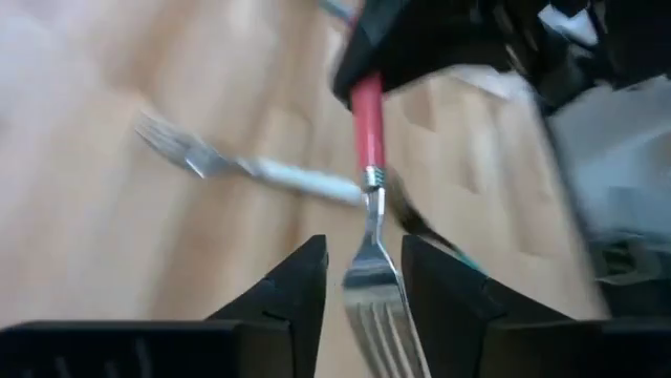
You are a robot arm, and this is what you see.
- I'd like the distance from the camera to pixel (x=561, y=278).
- 34.0 cm
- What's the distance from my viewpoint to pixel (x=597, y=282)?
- 34.8 cm
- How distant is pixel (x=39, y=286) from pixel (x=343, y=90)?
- 19.0 cm
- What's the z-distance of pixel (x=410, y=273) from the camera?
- 9.6 cm
